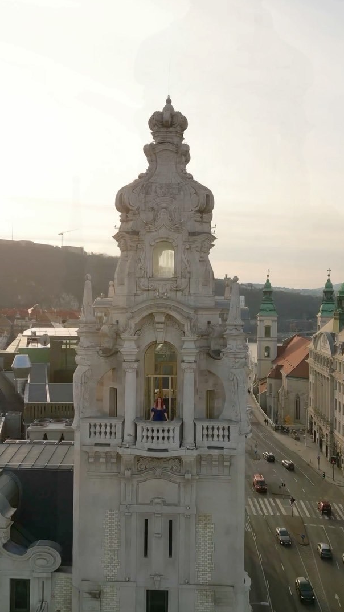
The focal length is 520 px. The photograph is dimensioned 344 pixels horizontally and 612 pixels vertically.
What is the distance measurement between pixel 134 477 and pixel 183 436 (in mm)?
2918

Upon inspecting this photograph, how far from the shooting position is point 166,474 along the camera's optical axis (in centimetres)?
2367

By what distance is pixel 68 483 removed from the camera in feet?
93.0

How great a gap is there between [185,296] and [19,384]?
35441mm

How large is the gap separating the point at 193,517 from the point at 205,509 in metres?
0.66

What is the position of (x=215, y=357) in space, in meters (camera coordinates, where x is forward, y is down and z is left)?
(25.28, 2.49, -2.08)

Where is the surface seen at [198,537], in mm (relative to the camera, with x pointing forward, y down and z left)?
(23724, 10536, -1207)

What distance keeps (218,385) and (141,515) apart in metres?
7.13

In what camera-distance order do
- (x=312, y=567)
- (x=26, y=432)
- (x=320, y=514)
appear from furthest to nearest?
1. (x=320, y=514)
2. (x=312, y=567)
3. (x=26, y=432)

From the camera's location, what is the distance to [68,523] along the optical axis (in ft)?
90.0

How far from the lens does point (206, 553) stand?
23.6 m

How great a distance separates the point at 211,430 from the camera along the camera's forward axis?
23.8m

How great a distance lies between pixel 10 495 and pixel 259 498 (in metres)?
50.6

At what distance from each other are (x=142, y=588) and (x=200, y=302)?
44.1ft

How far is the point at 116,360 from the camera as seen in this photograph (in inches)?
1013

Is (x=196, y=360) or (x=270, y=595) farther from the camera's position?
(x=270, y=595)

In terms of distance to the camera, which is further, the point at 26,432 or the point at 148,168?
the point at 26,432

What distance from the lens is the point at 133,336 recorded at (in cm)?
2394

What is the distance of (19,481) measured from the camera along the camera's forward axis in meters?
28.3

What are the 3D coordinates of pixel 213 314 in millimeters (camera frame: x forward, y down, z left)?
(25797, 436, -2062)

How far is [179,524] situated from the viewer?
77.5ft

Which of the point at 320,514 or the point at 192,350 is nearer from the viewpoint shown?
the point at 192,350

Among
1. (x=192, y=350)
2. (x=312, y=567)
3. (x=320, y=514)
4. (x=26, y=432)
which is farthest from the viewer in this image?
(x=320, y=514)
